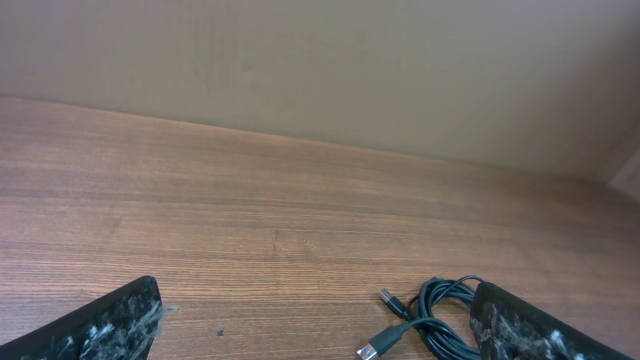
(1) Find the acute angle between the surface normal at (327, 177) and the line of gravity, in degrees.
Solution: 0 deg
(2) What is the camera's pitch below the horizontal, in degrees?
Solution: 29 deg
